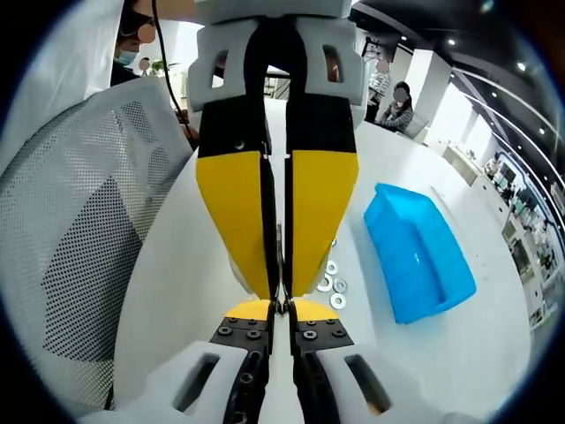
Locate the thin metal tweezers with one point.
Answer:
(280,233)

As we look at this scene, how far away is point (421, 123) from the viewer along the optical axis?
1.540 metres

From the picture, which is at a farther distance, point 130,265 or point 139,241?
point 139,241

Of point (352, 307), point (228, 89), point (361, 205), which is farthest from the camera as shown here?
point (361, 205)

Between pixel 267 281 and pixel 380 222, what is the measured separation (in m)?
0.184

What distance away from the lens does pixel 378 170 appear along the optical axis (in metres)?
0.352

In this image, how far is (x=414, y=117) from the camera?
1583 millimetres

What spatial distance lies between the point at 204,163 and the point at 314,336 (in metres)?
0.079

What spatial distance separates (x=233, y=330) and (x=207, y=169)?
2.73 inches

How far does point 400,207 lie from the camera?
0.233 m

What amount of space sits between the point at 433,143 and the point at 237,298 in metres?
3.569

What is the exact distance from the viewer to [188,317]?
11.8cm

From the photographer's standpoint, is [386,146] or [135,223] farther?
[386,146]

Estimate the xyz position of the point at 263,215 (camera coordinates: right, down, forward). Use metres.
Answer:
(-0.006, 0.000, 0.053)

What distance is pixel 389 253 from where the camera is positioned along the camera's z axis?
176 mm

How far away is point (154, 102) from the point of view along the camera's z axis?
0.182 metres

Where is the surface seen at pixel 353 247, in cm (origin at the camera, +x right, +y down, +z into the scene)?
(7.9, 3.6, 20.0)

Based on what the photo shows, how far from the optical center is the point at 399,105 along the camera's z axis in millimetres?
1551
